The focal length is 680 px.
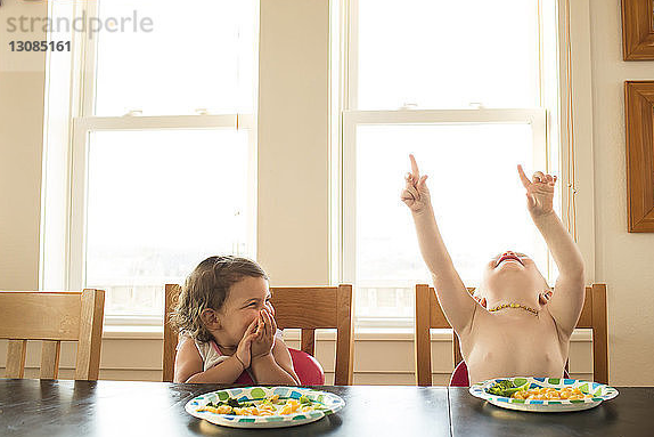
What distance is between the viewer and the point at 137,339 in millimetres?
2494

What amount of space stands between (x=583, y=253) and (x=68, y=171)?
2.00m

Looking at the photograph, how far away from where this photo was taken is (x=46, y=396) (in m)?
1.25

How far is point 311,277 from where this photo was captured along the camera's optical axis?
8.02 feet

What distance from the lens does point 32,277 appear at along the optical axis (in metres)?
2.58

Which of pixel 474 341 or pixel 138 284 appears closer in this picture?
pixel 474 341

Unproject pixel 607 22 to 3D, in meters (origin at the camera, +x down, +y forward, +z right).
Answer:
(-0.70, 2.43, 1.00)

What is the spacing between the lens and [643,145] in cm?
236

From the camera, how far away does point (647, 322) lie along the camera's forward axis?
2340 mm

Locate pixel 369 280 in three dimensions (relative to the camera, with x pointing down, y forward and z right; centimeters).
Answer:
(23, 257, 16)

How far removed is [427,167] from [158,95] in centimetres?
113

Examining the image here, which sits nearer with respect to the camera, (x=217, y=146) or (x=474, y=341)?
(x=474, y=341)

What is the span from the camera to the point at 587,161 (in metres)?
2.38

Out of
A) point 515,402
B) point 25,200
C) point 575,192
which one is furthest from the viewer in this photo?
point 25,200

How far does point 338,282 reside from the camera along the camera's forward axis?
2.56 metres

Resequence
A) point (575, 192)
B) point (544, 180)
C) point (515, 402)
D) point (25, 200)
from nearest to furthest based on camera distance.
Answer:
point (515, 402), point (544, 180), point (575, 192), point (25, 200)

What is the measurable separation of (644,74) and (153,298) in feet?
6.56

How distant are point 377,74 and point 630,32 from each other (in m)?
0.91

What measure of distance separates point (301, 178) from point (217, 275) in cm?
88

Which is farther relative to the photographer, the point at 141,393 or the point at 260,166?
the point at 260,166

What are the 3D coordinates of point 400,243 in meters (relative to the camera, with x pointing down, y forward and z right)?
(0.09, 2.58, 0.28)

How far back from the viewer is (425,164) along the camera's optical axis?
2.59 meters

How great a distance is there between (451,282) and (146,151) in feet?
5.43
